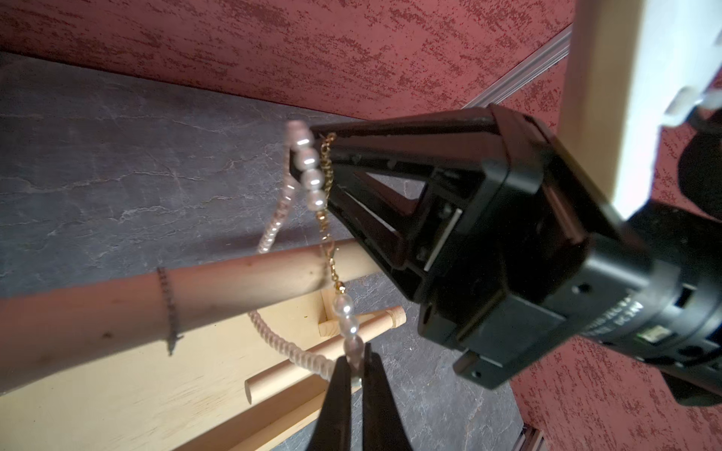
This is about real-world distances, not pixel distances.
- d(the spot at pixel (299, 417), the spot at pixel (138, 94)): 40 cm
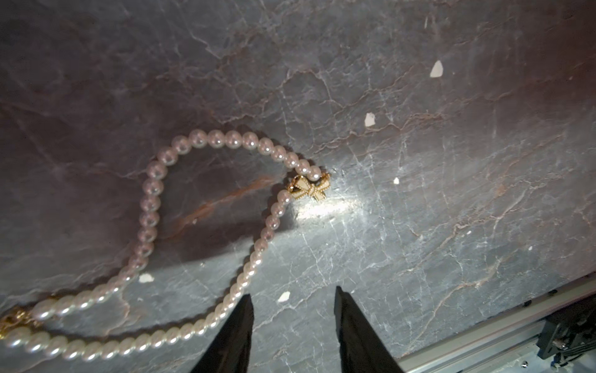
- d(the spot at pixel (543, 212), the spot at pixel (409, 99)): 20 cm
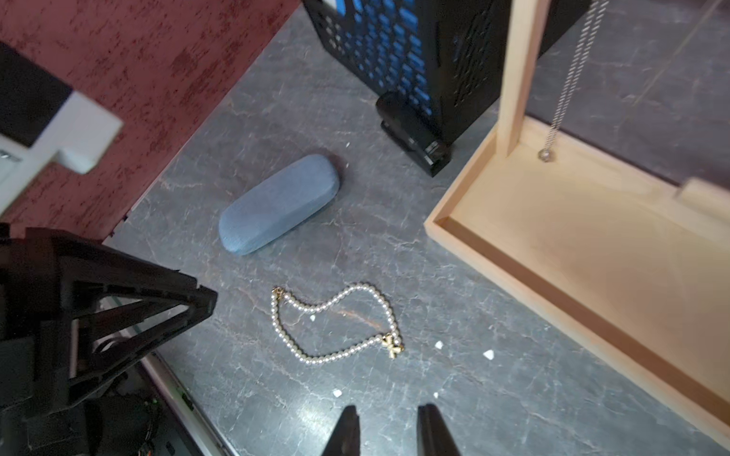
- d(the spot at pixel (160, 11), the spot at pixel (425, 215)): 45 cm
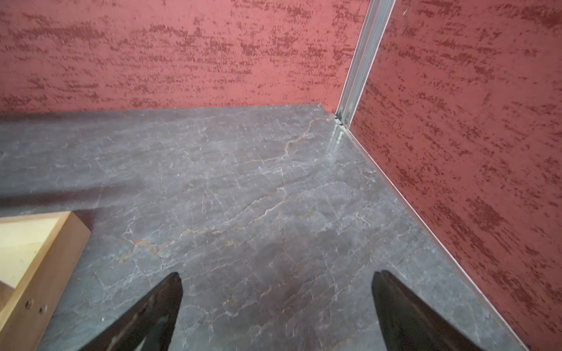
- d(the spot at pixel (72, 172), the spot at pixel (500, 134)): 56 cm
